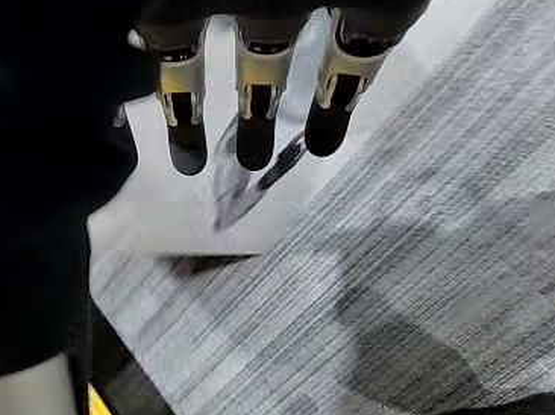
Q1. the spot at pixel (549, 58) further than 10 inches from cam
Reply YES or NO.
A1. YES

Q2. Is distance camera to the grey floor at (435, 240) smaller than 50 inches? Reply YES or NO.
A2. YES

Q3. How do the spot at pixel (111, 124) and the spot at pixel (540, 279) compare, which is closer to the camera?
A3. The spot at pixel (111, 124)

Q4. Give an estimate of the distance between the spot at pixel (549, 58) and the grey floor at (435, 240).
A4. 8.7 inches

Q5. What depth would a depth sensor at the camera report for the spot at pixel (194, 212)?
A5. 14.8 inches

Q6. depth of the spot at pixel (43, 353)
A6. 2.6 inches

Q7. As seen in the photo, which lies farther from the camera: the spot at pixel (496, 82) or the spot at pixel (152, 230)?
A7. The spot at pixel (496, 82)

